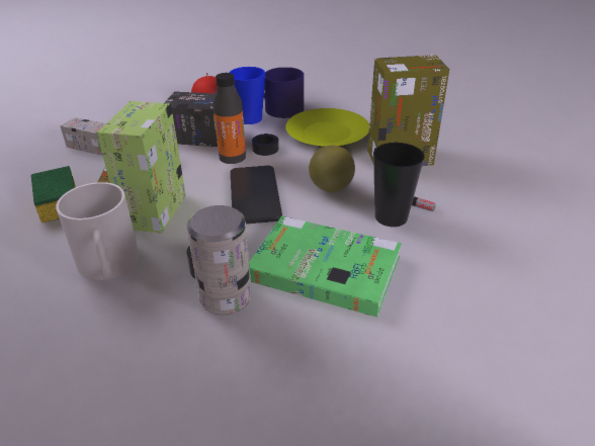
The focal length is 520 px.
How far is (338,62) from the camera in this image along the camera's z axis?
132.1 centimetres

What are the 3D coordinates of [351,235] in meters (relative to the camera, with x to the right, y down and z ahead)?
(0.074, 0.016, 0.722)

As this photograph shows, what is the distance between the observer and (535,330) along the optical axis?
24.21 inches

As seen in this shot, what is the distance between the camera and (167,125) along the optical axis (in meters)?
0.746

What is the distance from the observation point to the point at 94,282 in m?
0.684

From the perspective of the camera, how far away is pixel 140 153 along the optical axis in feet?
2.253

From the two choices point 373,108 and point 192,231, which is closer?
point 192,231

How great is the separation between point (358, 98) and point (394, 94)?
1.065 feet

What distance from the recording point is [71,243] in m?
0.660

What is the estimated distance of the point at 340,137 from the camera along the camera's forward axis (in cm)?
99.2

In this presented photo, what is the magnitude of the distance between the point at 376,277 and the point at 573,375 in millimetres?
232

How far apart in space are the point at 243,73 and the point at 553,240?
0.639 meters

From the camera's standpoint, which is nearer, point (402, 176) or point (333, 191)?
point (402, 176)

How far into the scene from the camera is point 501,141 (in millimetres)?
979

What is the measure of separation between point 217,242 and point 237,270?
52 mm

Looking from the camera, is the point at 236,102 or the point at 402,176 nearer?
the point at 402,176

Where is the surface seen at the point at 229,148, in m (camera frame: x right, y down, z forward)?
(-0.119, -0.130, 0.905)
